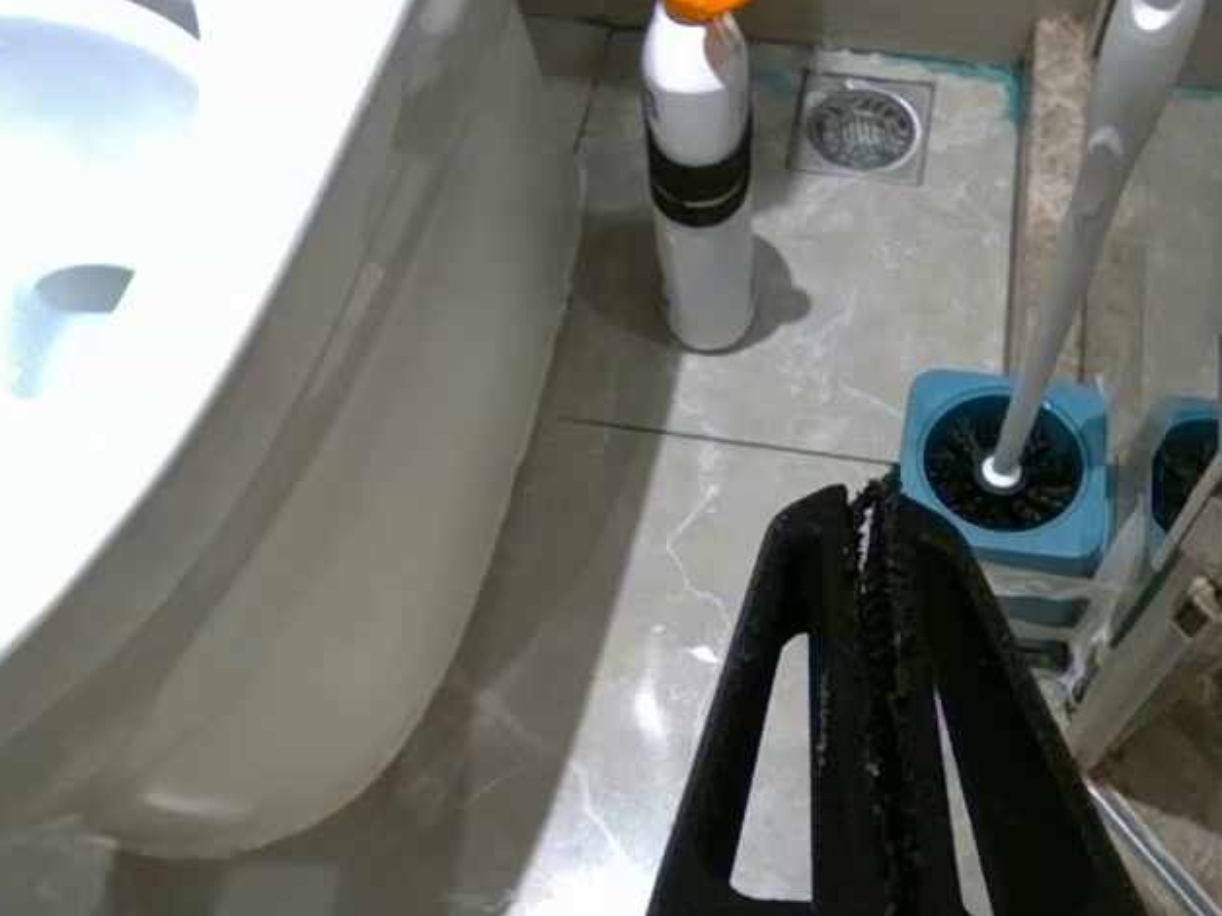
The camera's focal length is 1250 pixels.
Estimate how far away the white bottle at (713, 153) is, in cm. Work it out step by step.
Physical size ≈ 5.5 cm
Edges: (650, 154), (751, 153)
Size in the image = √((751 − 650)² + (154 − 153)²) = 101 px
Distance from the camera = focal length × physical size / size in the image = 1250 × 5.5 / 101 = 68.1 cm
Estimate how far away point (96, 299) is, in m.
0.611
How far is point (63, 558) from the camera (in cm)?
34.1
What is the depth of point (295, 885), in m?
0.699
